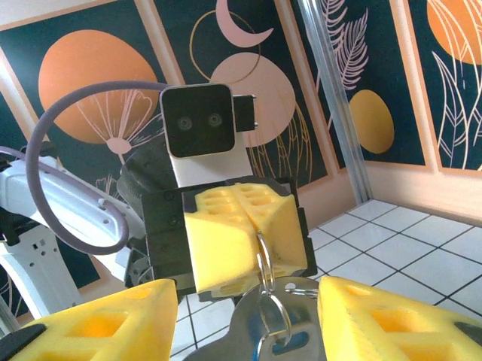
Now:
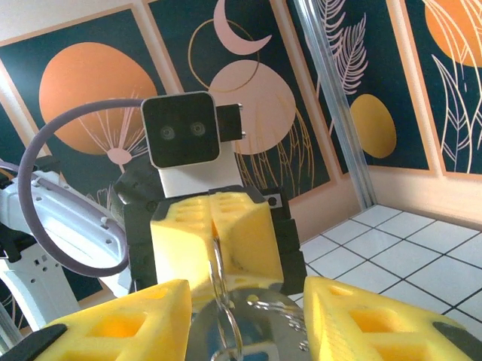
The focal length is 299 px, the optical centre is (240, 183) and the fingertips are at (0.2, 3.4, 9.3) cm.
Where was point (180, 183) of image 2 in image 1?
[193, 173]
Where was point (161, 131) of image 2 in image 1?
[179, 122]
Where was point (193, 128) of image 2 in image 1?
[210, 119]
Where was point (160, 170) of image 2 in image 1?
[174, 160]
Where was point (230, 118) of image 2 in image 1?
[244, 109]
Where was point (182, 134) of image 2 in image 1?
[199, 124]
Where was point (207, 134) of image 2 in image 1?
[223, 125]
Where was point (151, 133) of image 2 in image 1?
[169, 123]
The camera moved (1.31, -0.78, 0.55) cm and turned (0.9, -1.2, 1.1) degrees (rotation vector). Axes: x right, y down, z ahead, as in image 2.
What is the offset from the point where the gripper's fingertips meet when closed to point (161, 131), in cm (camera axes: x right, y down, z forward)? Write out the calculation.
Same point in image 1: (179, 122)
Lens distortion: small
Corrected for the turn = (179, 122) rotated by (-0.9, 1.2, -1.1) degrees = (185, 128)
Parallax in x = 185 - 161 = 24 px
Pixels from centre = 185 - 240 = -55 px
Depth = (focal length * move right - pixels from centre * move ahead) / parallax = (299 * 1.31 - (-55) * 0.55) / 24 = (391.69 - (-30.25)) / 24 = 421.94 / 24 = 17.6 cm
Right of the camera = (x - centre x) * depth / focal length = (161 - 240) * 17.6 / 299 = -4.7 cm
Down from the camera = (y - centre y) * depth / focal length = (131 - 183) * 17.6 / 299 = -3.1 cm
From the fingertips = (right, down, depth) - fingertips = (-4.7, -3.1, 17.6) - (0.2, 3.4, 9.3) = (-4.9, -6.5, 8.3) cm
Between the fingers? no
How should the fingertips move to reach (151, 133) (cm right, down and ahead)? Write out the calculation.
Same point in image 1: (169, 123)
Lens distortion: small
Corrected for the turn = (169, 123) rotated by (-0.9, 1.2, -1.1) degrees = (175, 129)
Parallax in x = 175 - 151 = 24 px
Pixels from centre = 175 - 240 = -65 px
Depth = (focal length * move right - pixels from centre * move ahead) / parallax = (299 * 1.31 - (-65) * 0.55) / 24 = (391.69 - (-35.75)) / 24 = 427.44 / 24 = 17.8 cm
Right of the camera = (x - centre x) * depth / focal length = (151 - 240) * 17.8 / 299 = -5.3 cm
Down from the camera = (y - centre y) * depth / focal length = (133 - 183) * 17.8 / 299 = -3.0 cm
From the fingertips = (right, down, depth) - fingertips = (-5.3, -3.0, 17.8) - (0.2, 3.4, 9.3) = (-5.5, -6.4, 8.5) cm
Between the fingers? no
